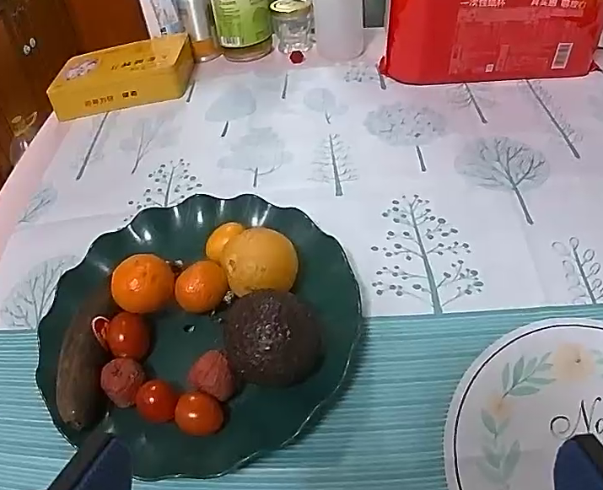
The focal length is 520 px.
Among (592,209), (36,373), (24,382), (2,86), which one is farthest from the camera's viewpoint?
(2,86)

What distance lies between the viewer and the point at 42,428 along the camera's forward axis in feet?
1.081

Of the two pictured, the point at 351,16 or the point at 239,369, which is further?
the point at 351,16

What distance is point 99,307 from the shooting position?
35.4 cm

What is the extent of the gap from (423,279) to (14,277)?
368mm

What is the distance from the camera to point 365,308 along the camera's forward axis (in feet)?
1.226

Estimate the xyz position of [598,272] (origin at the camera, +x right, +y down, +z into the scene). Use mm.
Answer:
(240, 18, 372)

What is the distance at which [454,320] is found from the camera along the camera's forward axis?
0.357 m

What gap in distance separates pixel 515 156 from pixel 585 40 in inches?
8.69

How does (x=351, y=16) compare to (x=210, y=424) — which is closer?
(x=210, y=424)

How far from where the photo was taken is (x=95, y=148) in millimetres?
565

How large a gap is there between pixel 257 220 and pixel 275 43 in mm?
371

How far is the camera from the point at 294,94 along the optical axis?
0.586 metres

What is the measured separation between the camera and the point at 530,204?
430 millimetres

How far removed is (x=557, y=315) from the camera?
34.9 centimetres

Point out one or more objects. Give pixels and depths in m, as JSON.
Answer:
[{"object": "dark avocado", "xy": [271, 338], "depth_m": 0.299}, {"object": "dark green scalloped plate", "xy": [331, 338], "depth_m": 0.340}, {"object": "yellow tin", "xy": [121, 75], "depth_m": 0.590}, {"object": "large yellow-orange citrus", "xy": [259, 261], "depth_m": 0.350}, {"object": "brown banana-like fruit", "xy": [83, 367], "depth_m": 0.320}]

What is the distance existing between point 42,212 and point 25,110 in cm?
144.3

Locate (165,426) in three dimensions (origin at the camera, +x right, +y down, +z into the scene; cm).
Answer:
(-9.1, 11.7, 31.8)
